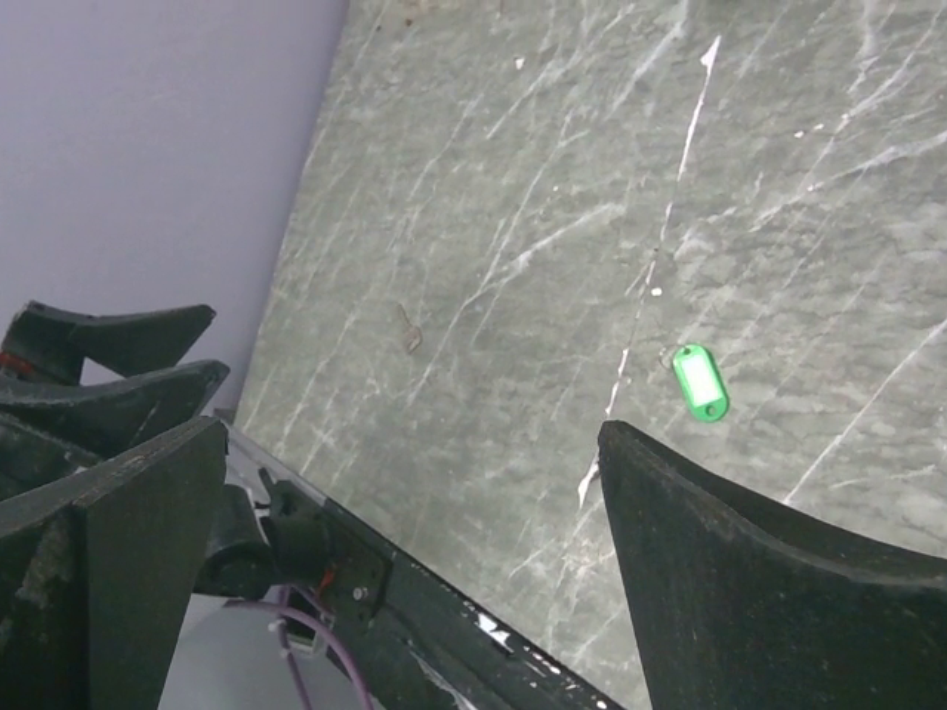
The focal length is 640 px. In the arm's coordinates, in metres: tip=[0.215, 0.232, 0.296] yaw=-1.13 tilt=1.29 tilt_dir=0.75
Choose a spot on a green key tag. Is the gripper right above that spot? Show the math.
Green key tag: pixel (697, 376)
Spot straight below the gripper: (818, 495)
Gap right in the picture ≈ -0.054 m
Gap up in the picture ≈ 0.074 m
Picture right, in the arm's axes = (cos(yaw), sin(yaw)) = (cos(-1.13), sin(-1.13)) = (0.427, -0.904)
Picture up, in the arm's axes = (-sin(yaw), cos(yaw)) = (0.904, 0.427)
Move = gap right × picture right + gap up × picture up = -0.054 × (0.427, -0.904) + 0.074 × (0.904, 0.427) = (0.044, 0.080) m
Goal = tip + move = (0.215, 0.232) + (0.044, 0.080) = (0.259, 0.312) m
Length of the move = √(0.044² + 0.080²) = 0.091 m
Lined up (within 0.02 m)? 0.091 ≥ 0.02, so no
